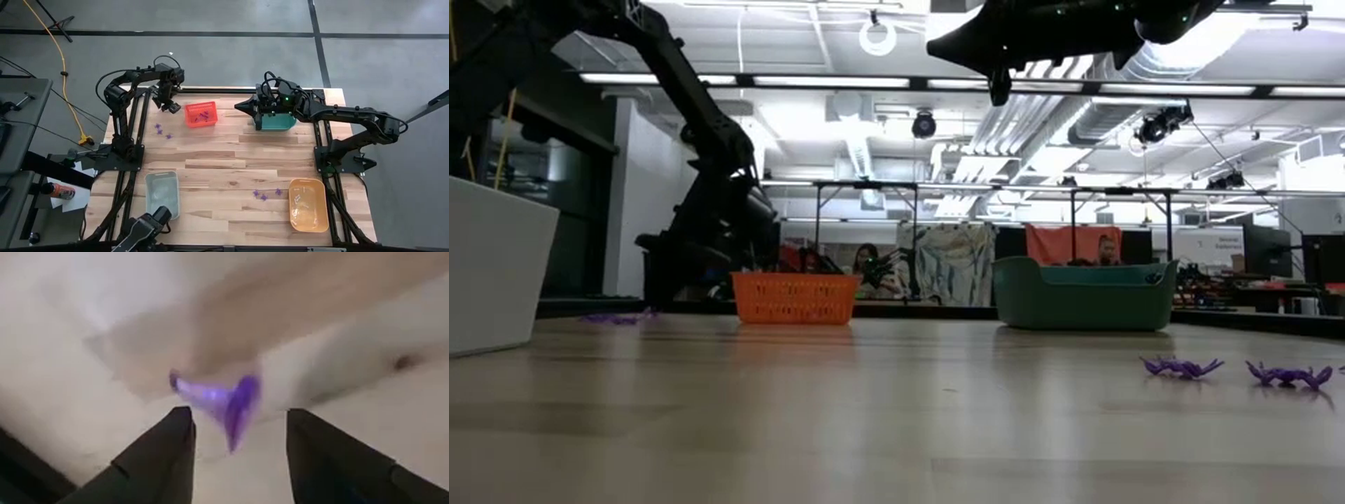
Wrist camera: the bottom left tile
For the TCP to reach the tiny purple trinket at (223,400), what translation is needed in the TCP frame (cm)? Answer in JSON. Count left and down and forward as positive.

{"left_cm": 0.5, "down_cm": -0.6, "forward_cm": 0.6}

